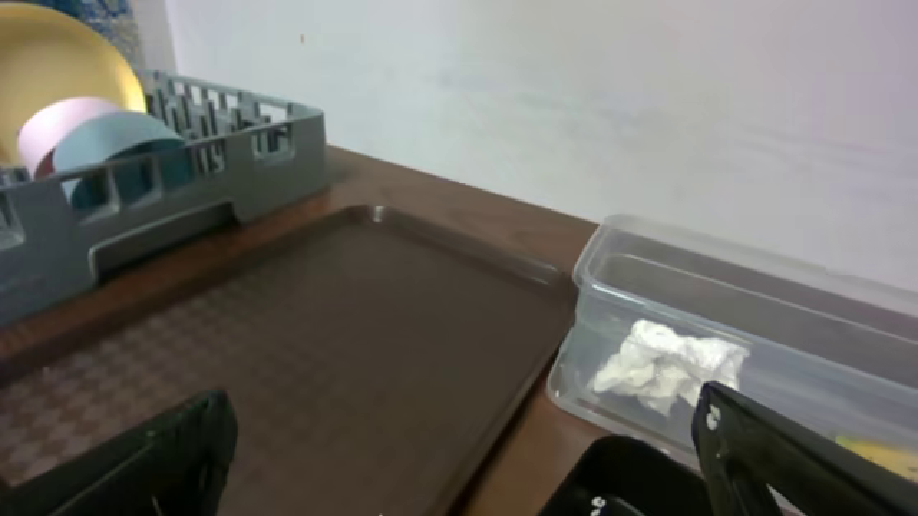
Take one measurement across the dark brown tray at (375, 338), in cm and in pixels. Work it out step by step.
Physical span ≈ 35.1 cm
Edges: (59, 359), (546, 363)
Apparent span = √((546 - 59)² + (363 - 359)²) = 487 px
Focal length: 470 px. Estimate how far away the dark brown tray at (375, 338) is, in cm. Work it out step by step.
Distance = focal length · physical span / apparent span = 470 · 35.1 / 487 = 33.9 cm
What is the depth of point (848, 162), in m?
0.46
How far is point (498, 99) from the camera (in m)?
0.62
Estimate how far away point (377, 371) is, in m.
0.34
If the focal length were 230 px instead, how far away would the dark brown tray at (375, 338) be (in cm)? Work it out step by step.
Distance = focal length · physical span / apparent span = 230 · 35.1 / 487 = 16.6 cm
